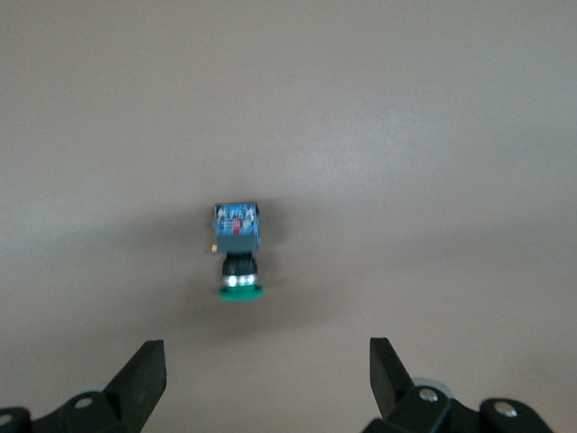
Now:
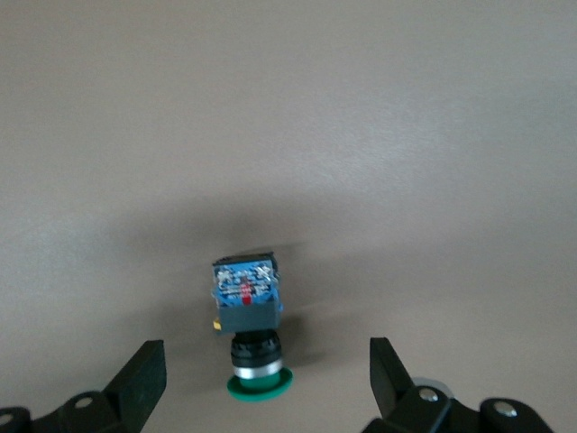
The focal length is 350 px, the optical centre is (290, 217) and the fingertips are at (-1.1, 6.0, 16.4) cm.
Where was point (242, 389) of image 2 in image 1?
[228, 291]
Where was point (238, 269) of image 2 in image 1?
[232, 209]
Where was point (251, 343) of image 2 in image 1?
[237, 259]
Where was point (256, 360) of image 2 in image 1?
[239, 271]
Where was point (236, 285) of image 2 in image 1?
[230, 221]
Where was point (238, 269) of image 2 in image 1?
[232, 209]
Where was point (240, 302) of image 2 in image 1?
[231, 232]
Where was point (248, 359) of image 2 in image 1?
[233, 270]
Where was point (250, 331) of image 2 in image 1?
[236, 251]
